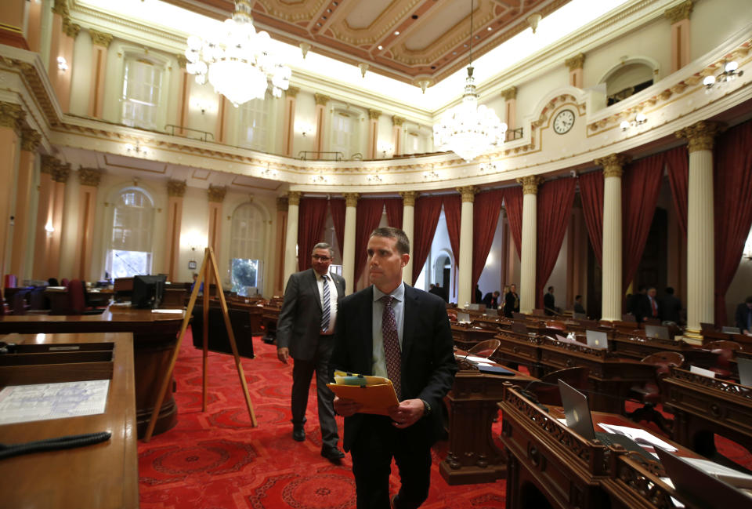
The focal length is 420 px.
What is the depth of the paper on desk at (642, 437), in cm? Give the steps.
Edges: (600, 422), (674, 452)
Physical size ≈ 35.2 cm
Apparent size = √((674 - 600)² + (452 - 422)²) = 80 px
Distance from the camera = focal length · physical size / apparent size = 420 · 35.2 / 80 = 184.8 cm
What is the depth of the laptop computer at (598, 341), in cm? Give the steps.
Edges: (586, 339), (607, 339)
Physical size ≈ 21.9 cm
Apparent size = 607 - 586 = 21 px
Distance from the camera = focal length · physical size / apparent size = 420 · 21.9 / 21 = 438.0 cm
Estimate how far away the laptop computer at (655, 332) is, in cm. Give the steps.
Edges: (644, 331), (669, 332)
Physical size ≈ 32.2 cm
Apparent size = √((669 - 644)² + (332 - 331)²) = 25 px
Distance from the camera = focal length · physical size / apparent size = 420 · 32.2 / 25 = 541.0 cm
